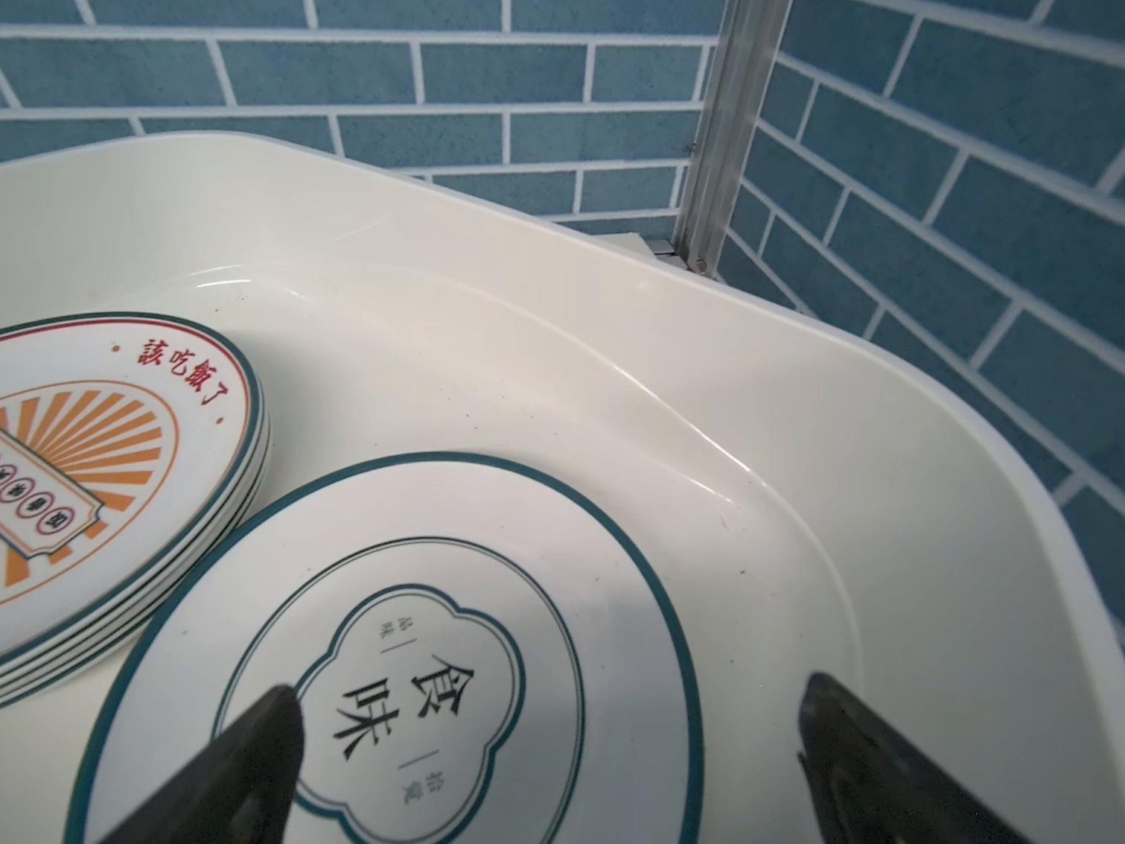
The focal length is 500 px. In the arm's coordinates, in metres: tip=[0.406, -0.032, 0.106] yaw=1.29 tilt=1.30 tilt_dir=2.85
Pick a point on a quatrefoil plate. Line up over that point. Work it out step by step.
Quatrefoil plate: pixel (434, 570)
Going straight down, the gripper lands at: (529, 813)
Gap right in the image ~ -0.039 m
Gap up in the image ~ 0.075 m
Image right, in the arm's axes = (cos(yaw), sin(yaw)) = (cos(1.29), sin(1.29)) = (0.277, 0.961)
Image up, in the arm's axes = (-sin(yaw), cos(yaw)) = (-0.961, 0.277)
Move = gap right * image right + gap up * image up = -0.039 * (0.277, 0.961) + 0.075 * (-0.961, 0.277) = (-0.083, -0.017) m
Goal = tip + move = (0.406, -0.032) + (-0.083, -0.017) = (0.323, -0.049) m
Length of the move = sqrt((-0.083)**2 + (-0.017)**2) = 0.085 m
Lined up already (within 0.02 m)? 0.085 >= 0.02, so no
